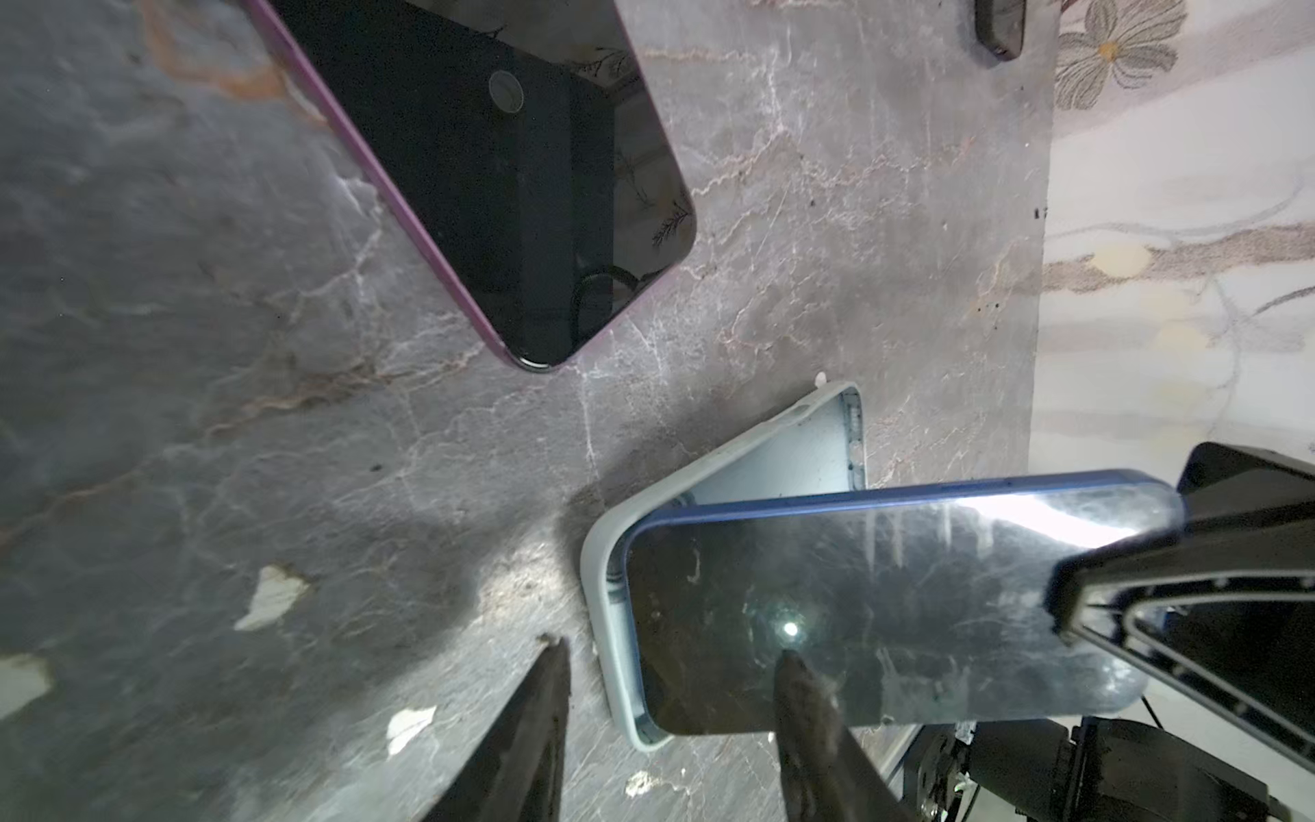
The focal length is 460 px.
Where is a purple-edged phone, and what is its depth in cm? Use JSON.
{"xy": [897, 580], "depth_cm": 12.3}
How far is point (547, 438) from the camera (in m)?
0.120
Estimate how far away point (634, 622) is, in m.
0.129
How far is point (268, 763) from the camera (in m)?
0.087
